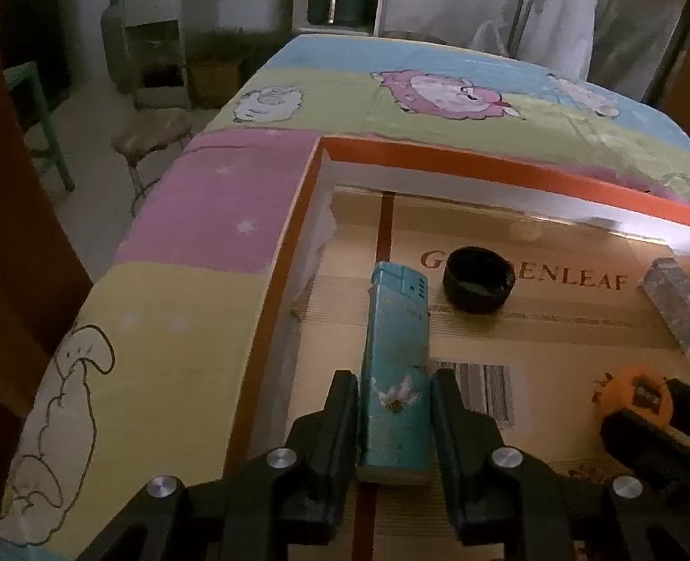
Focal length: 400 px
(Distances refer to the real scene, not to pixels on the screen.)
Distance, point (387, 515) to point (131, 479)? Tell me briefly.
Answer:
As the crow flies, point (387, 515) to point (131, 479) is 8.7 cm.
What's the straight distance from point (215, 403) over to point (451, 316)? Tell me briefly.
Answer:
Going straight from point (215, 403) to point (451, 316) covers 9.7 cm.
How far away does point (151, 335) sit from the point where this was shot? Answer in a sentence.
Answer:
Seen from the camera, point (151, 335) lies at a depth of 14.7 cm.
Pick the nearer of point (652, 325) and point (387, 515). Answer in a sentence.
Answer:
The nearer to the camera, of point (652, 325) and point (387, 515), is point (387, 515).
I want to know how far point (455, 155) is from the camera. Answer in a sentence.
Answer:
As far as I can tell, point (455, 155) is 18.5 cm from the camera.
